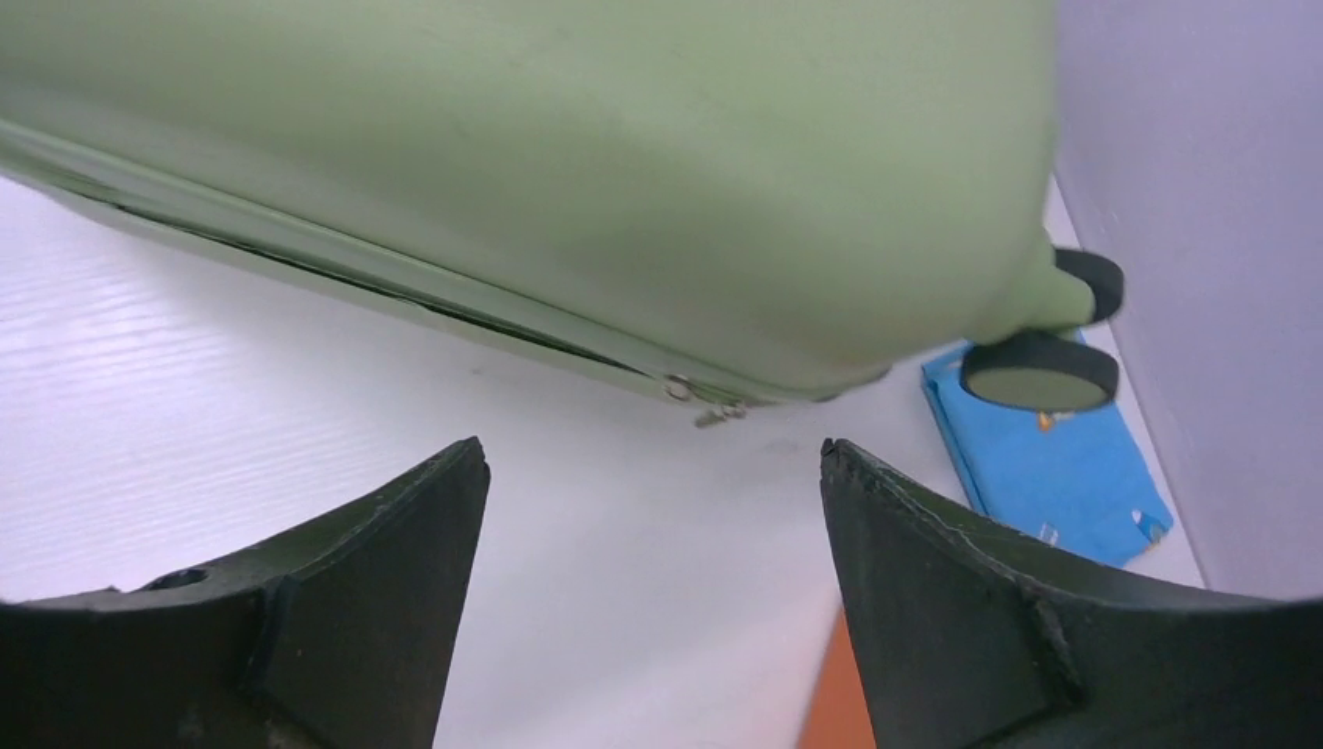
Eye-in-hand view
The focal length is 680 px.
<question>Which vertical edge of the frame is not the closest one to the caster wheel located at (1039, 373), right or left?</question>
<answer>left</answer>
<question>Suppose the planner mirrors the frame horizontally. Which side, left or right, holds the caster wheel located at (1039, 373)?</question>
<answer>left</answer>
